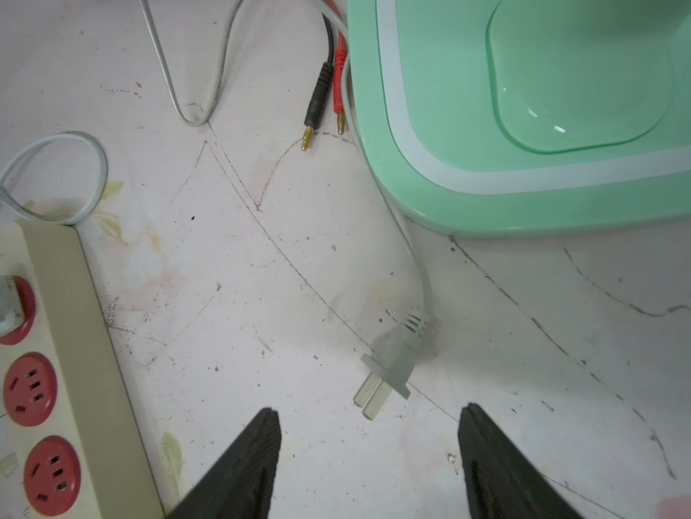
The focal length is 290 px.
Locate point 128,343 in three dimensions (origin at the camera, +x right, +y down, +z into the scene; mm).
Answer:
(-138, 50, 199)

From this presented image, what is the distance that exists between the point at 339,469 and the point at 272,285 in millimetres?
99

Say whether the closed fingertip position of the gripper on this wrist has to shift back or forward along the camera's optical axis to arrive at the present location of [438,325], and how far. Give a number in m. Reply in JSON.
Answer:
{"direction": "forward", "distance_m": 0.049}

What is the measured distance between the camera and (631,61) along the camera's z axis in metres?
0.111

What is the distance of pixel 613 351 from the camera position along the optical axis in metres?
0.123

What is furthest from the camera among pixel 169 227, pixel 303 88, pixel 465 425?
pixel 169 227

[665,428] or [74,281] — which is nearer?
[665,428]

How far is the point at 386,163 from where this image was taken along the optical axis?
5.38 inches

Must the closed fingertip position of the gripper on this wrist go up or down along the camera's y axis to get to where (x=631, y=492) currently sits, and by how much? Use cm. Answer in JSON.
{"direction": "down", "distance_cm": 4.6}

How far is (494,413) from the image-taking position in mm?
136

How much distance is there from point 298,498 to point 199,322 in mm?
108

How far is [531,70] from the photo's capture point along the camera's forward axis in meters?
0.118

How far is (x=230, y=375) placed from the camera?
0.177 metres

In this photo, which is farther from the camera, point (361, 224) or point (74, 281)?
point (74, 281)

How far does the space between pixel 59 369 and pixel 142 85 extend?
0.562 feet

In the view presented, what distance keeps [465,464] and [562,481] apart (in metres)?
0.078

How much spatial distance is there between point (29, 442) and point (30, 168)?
176mm

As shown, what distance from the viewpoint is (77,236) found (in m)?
0.213

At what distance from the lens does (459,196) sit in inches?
4.94

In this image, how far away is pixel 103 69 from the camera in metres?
0.217

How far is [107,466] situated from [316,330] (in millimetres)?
134

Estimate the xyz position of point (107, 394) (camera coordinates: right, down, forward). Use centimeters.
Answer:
(-14.1, 7.5, 18.7)

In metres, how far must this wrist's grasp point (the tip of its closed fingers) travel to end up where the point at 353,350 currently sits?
0.061

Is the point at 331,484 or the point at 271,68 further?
the point at 271,68

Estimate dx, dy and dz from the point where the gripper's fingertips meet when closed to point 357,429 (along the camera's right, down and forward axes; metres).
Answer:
(-0.001, 0.034, 0.059)

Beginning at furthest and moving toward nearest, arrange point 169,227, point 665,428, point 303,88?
point 169,227, point 303,88, point 665,428

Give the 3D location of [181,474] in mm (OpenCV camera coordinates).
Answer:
(-97, 119, 183)
